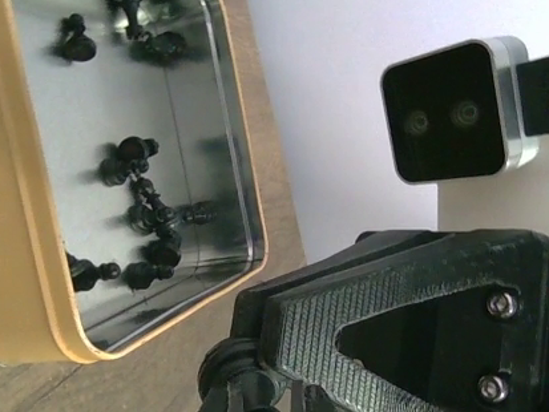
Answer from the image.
### Checking: how far is the spot at x=16, y=164 from the spot at x=497, y=367? (in mm) Number only.
161

### If I'm looking through this camera, how far away is the spot at x=447, y=239? (in mm) Number only.
135

### Is the separation between the spot at x=208, y=125 and the camera under 620 mm? Yes or no?
yes

